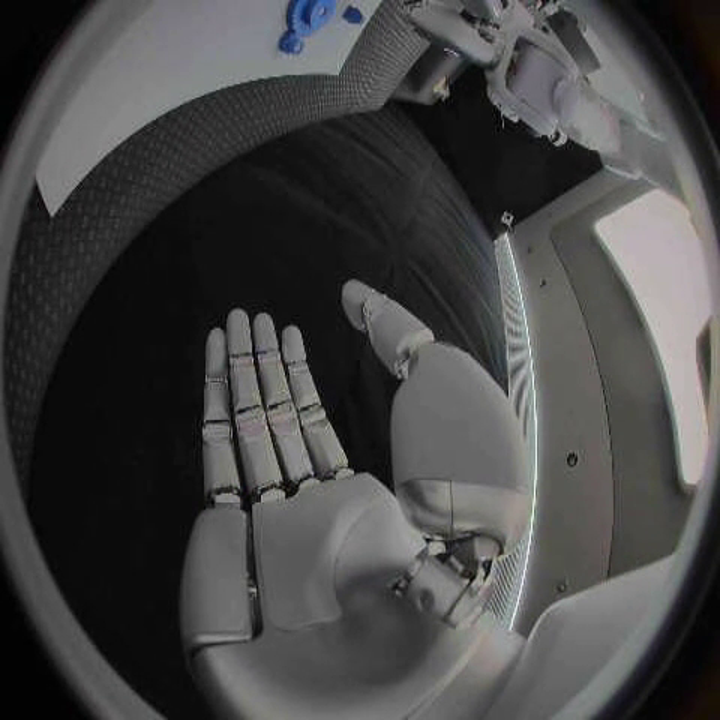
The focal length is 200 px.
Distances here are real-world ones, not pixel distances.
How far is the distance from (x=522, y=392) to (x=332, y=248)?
7.028 ft

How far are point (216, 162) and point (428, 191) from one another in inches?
70.39

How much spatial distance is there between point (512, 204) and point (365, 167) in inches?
101.19

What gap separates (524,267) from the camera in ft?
6.671

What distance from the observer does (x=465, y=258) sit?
5.159 ft

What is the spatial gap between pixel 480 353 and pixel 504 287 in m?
1.264

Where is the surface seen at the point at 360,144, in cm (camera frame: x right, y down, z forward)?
(4.3, -114.5, 105.2)

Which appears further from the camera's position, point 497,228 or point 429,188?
point 497,228

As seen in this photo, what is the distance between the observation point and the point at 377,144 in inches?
45.69

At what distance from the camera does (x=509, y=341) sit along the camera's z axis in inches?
70.61

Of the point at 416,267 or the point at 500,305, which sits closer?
the point at 416,267

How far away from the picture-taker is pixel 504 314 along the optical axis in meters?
1.892

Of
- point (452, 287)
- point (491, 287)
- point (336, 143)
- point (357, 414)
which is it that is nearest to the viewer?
point (357, 414)

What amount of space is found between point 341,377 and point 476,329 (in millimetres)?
1267

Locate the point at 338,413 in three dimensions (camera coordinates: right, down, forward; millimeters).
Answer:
(-51, 134, 640)

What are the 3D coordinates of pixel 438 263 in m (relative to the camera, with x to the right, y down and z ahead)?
(0.575, -0.533, 1.251)

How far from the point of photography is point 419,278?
1.078 meters

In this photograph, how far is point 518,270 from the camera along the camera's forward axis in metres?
2.107

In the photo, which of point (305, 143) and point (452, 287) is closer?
point (305, 143)

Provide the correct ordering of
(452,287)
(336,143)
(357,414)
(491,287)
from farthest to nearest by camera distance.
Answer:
(491,287) → (452,287) → (336,143) → (357,414)

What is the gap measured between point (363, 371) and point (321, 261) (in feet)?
1.172

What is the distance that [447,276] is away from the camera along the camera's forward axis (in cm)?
129.1

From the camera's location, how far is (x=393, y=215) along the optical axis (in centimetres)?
106.8
